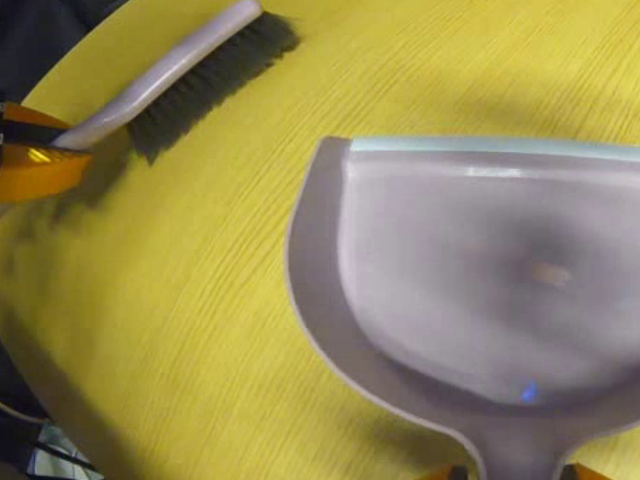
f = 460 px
1. How far away from the viewer does pixel (x=152, y=299) sit in centimeters?
22.9 cm
2. So how far away from us is the dustpan at (x=521, y=272) in this picture in centimeters?
15.8 cm
3. i need the depth for pixel (x=467, y=110)
I need it in centimeters.
19.8 cm
4. Is pixel (x=277, y=142) nearer the camera than pixel (x=553, y=283), or is it the reverse?
pixel (x=553, y=283)
5. How much distance lies between the dustpan at (x=521, y=272) and pixel (x=273, y=430), point to point in centimeters?
12.7 cm
6. Say the depth of pixel (x=445, y=13). I need it in centimeters.
23.3 cm
7. Looking at this photo, what's the depth of pixel (x=273, y=430) in centimeters?
17.7 cm
8. Please give distance of pixel (x=277, y=142) from pixel (x=152, y=299). I need it in centimeters.
11.0 cm
